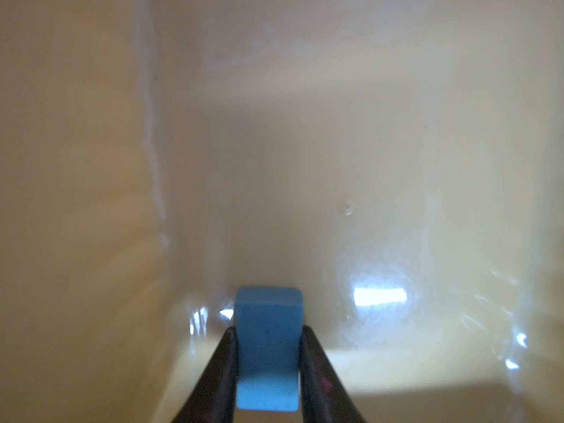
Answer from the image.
(1) Give me the depth of the point at (424, 103). Reply in plain English.
Solution: Its depth is about 75 mm.
(2) Straight-line distance, the point at (263, 315) to the point at (271, 259)? Reply in plain English.
Solution: Roughly 19 mm.
(3) Tell me the distance between the point at (542, 278) and the point at (207, 101). Reply in plain English.
Solution: roughly 127 mm
(4) depth from camera for the point at (517, 21)
Reply in plain English.
Solution: 70 mm.
(5) Find the distance between the point at (517, 21) and the point at (424, 103). Reply in plain English.
Solution: Estimated: 30 mm.
(6) Compute the depth of the point at (270, 115) in camera coordinates. Reply in plain English.
Solution: Maybe 76 mm.
(7) the point at (207, 101) further than 100 mm from cam
Solution: No
